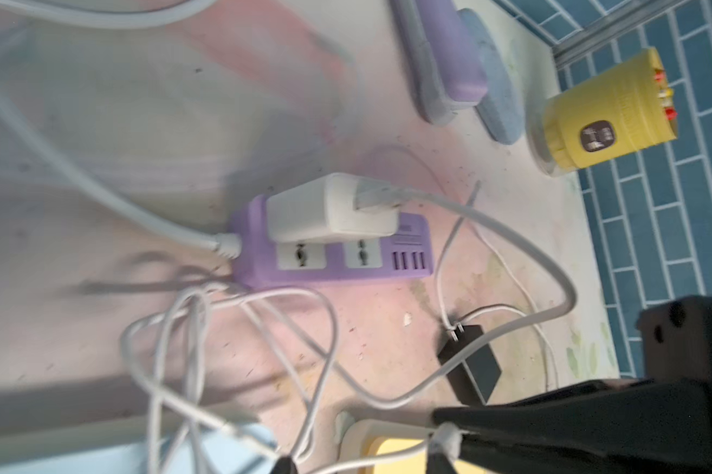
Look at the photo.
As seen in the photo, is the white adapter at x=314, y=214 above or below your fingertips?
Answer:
above
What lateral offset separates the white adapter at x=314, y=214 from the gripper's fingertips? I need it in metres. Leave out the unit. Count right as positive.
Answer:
-0.022
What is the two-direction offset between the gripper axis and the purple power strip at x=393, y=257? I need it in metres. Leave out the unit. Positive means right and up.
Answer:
[+0.023, -0.033]
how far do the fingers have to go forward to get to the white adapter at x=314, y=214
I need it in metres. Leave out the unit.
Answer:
0.095
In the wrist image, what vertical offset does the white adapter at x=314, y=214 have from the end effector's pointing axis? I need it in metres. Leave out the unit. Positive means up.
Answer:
+0.027
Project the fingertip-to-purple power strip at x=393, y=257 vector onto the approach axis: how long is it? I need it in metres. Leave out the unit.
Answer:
0.172
